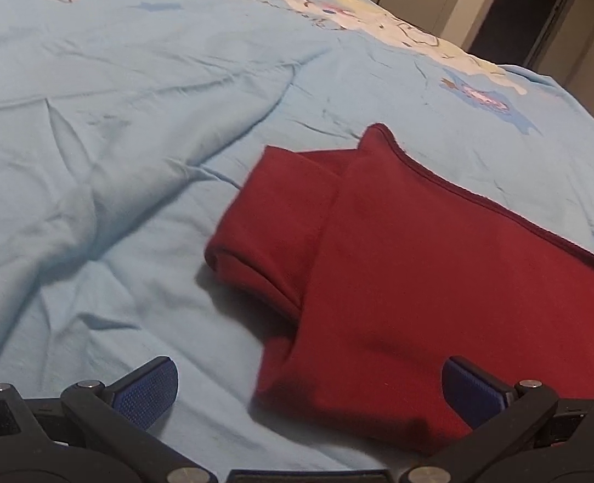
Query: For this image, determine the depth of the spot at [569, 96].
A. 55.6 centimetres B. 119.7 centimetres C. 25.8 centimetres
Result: B
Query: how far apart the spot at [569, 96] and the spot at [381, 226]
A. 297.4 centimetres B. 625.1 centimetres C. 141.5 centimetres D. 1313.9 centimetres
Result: C
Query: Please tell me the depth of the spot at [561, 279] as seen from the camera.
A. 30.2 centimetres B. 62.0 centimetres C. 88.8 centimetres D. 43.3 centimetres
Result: A
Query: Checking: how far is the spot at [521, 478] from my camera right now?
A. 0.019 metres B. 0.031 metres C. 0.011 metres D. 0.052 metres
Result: D
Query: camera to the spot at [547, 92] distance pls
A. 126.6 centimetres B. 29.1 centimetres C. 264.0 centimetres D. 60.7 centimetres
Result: A
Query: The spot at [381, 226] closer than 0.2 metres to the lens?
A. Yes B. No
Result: B
